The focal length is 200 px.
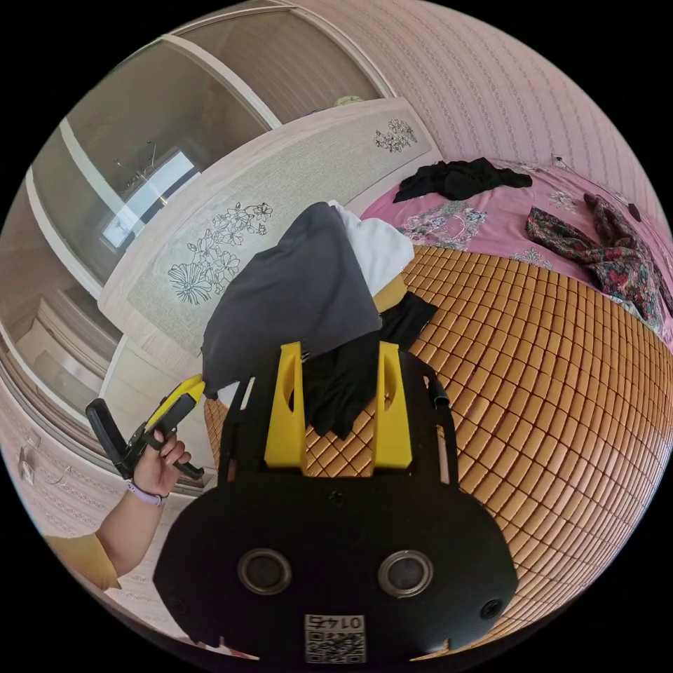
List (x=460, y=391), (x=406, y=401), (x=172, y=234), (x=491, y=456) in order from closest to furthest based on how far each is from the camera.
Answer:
(x=406, y=401), (x=491, y=456), (x=460, y=391), (x=172, y=234)

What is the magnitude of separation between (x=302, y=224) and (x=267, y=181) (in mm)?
475

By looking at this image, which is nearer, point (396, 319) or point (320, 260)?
point (320, 260)

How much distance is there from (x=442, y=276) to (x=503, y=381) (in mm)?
257

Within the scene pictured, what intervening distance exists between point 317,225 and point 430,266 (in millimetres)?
301

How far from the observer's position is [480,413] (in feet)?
0.713

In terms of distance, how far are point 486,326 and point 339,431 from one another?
0.300m

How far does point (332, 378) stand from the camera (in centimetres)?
28.3

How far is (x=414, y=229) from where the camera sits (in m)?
0.543

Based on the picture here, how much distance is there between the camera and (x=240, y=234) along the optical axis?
20.93 inches

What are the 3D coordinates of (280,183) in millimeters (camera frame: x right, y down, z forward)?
(-197, -540, 531)

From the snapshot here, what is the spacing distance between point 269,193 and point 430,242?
53.4cm

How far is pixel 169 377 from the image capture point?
1.815ft

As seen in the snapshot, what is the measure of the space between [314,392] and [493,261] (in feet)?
1.486

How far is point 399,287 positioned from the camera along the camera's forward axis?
0.303 meters

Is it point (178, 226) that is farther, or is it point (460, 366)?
point (178, 226)

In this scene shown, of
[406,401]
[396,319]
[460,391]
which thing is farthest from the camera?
[396,319]

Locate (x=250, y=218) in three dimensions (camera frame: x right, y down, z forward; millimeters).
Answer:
(-281, -397, 530)

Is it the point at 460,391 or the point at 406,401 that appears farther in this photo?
the point at 460,391

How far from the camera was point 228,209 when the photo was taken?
48.6cm

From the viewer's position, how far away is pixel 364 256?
0.220 m

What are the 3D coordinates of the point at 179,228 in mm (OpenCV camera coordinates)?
(-484, -346, 426)

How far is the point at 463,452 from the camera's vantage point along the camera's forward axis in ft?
0.667
